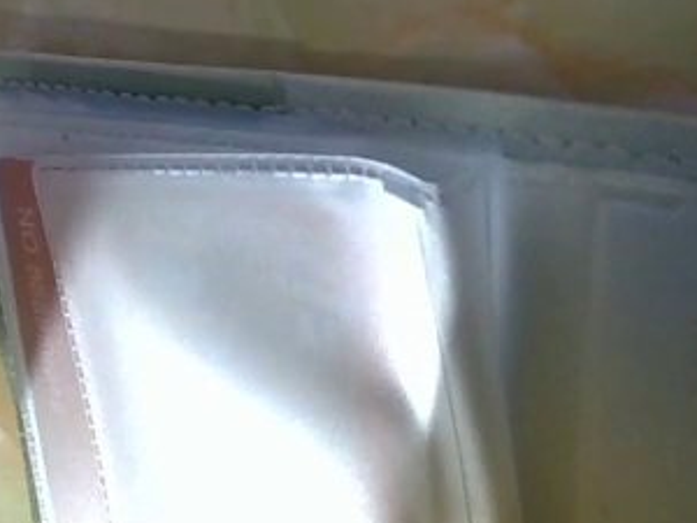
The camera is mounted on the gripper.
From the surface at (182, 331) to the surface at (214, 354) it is 0.2 in.
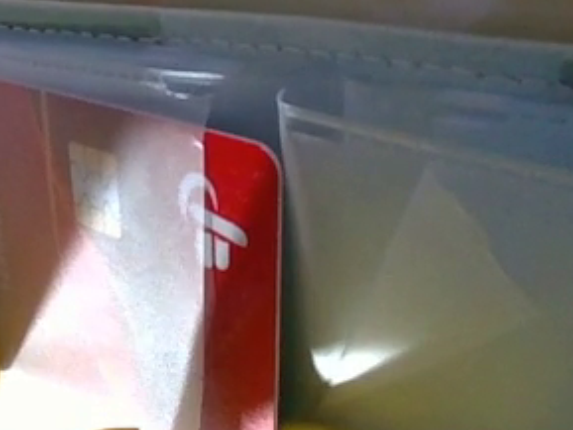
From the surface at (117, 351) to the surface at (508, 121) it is 2.4 in.
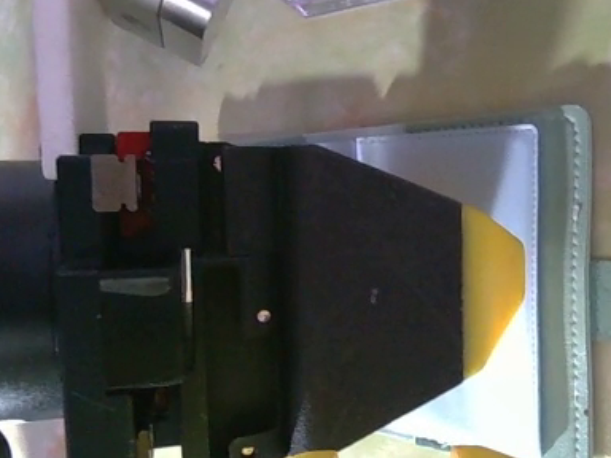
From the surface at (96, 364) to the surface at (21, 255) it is 1.2 in.
